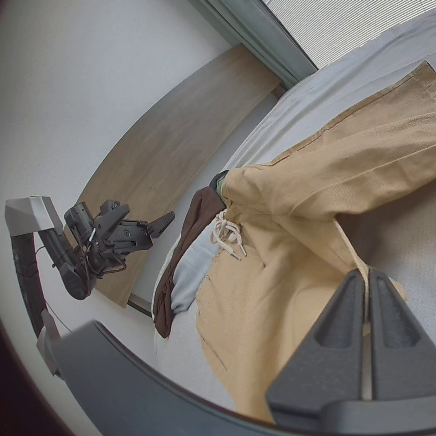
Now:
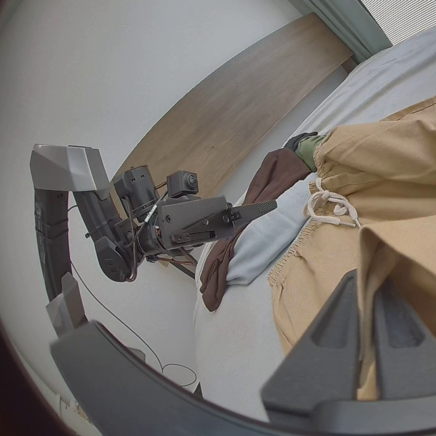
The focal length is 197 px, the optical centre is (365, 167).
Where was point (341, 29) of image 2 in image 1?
[268, 59]
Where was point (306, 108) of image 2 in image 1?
[237, 140]
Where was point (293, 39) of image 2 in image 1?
[221, 72]
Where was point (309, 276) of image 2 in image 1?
[214, 293]
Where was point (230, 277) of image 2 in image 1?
[173, 306]
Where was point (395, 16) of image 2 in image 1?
[318, 43]
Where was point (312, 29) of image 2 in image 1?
[240, 60]
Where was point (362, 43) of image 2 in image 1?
[289, 71]
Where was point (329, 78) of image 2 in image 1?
[258, 107]
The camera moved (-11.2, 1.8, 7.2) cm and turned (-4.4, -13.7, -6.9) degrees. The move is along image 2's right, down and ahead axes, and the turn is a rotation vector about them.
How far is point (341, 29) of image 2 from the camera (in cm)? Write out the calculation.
Same point in image 1: (268, 59)
Lens distortion: too large to triangulate
Depth ≈ 103.2 cm
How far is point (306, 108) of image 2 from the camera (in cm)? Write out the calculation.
Same point in image 1: (237, 140)
Lens distortion: too large to triangulate
Depth ≈ 97.5 cm
